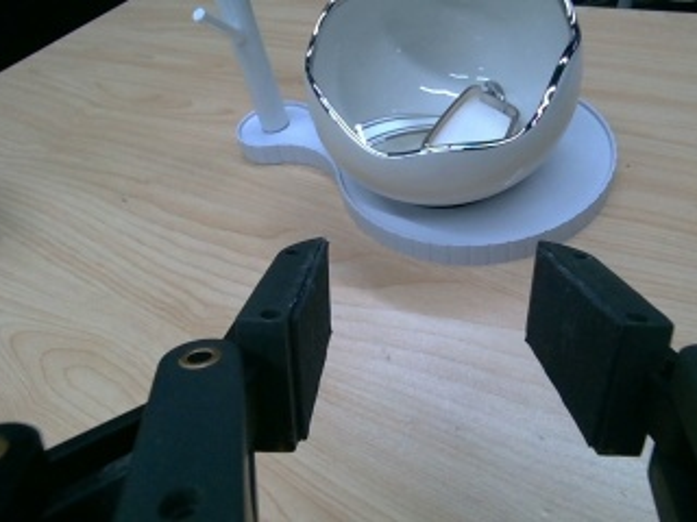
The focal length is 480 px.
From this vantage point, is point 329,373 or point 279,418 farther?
point 329,373

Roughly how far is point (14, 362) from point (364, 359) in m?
0.194

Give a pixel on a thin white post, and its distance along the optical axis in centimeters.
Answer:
[260,66], 31.1 centimeters

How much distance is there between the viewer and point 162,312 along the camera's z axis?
27.2 centimetres

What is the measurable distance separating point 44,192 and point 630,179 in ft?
1.352

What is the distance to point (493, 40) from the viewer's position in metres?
0.264

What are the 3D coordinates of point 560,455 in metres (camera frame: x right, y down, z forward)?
(0.083, 0.076, 0.177)

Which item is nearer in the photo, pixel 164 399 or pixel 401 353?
pixel 164 399

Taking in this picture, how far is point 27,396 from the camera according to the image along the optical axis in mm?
254

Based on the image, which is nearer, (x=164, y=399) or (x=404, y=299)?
(x=164, y=399)

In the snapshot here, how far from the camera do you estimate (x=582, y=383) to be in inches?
3.13

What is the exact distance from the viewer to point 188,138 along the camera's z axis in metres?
0.390

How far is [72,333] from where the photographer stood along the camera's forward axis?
27.6 centimetres

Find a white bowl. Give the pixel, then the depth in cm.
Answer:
(443,98), 27.6 cm

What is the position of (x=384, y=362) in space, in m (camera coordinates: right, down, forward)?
(0.017, 0.047, 0.221)

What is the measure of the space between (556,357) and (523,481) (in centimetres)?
11.0

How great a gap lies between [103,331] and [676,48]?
0.437 meters

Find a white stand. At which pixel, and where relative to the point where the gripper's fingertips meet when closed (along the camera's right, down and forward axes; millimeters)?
[497, 218], offset (60, -29, 134)

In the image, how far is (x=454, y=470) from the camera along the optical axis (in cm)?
18.3

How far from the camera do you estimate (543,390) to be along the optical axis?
7.68 inches
